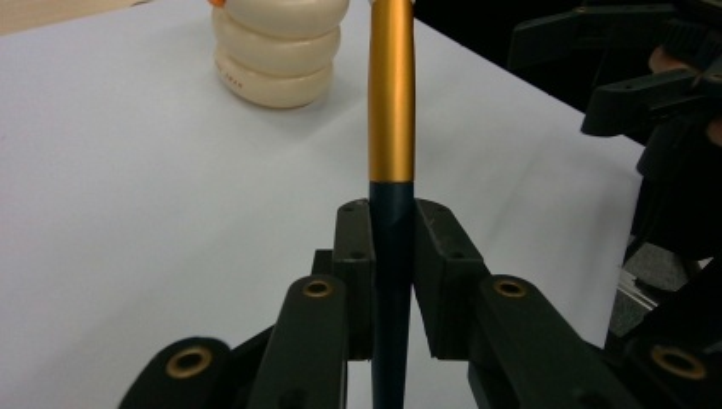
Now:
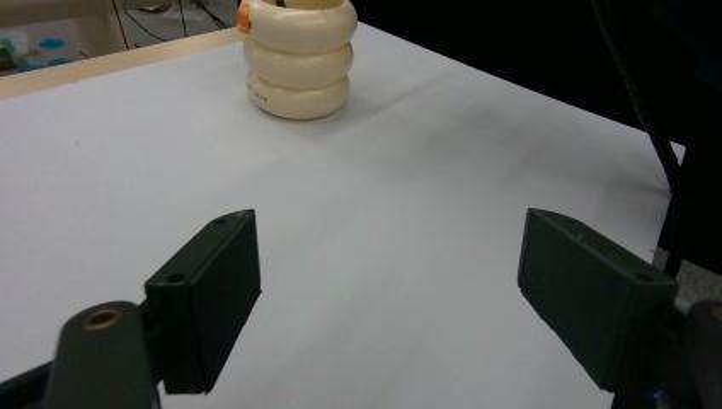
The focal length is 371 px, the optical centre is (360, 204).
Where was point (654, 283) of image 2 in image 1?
on the gripper
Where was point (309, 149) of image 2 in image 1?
[287, 145]
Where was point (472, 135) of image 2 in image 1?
[457, 136]
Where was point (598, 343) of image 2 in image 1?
on the gripper
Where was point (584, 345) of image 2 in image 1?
on the gripper
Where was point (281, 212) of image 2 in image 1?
[261, 228]
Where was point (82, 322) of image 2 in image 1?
on the gripper
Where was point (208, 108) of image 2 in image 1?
[165, 81]
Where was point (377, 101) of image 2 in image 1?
[359, 86]
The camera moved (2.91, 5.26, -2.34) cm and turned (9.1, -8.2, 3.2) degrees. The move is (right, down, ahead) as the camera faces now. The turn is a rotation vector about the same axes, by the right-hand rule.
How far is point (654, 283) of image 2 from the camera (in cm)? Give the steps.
In image 1: it moves with the camera, so can't triangulate
Depth by eye ≈ 6.8 cm
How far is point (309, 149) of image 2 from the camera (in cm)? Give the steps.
In image 1: (287, 145)
Lens distortion: small
Without the rotation = (287, 145) rotated by (-9.1, 8.2, -3.2) degrees = (340, 208)
Shift in y = 208 - 149 = 59 px
Pixels from centre = 208 - 204 = 4 px
Depth = (focal length * move down - pixels from centre * move ahead) / shift = (371 * 5.26 - 4 * (-2.34)) / 59 = (1951.46 - (-9.36)) / 59 = 1960.82 / 59 = 33.2 cm
